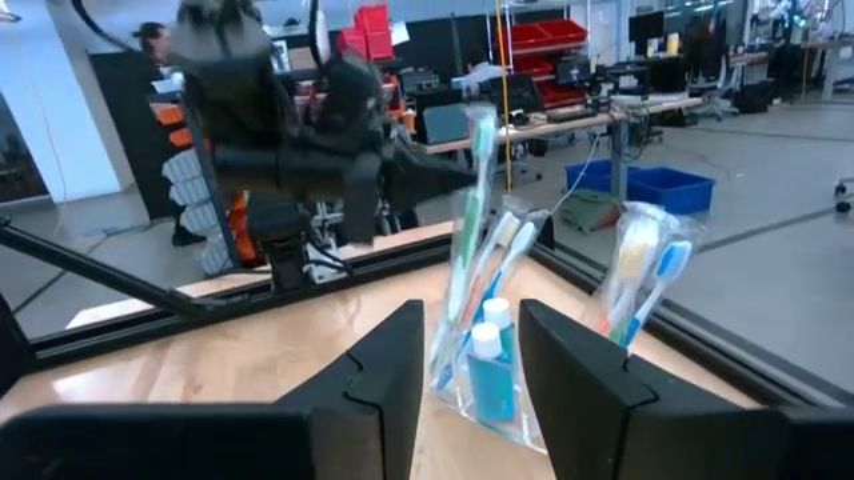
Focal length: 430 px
Input: Check whether the toothbrush @ 677,252 sits less than 10 cm away from the jaw tips.
Output: No.
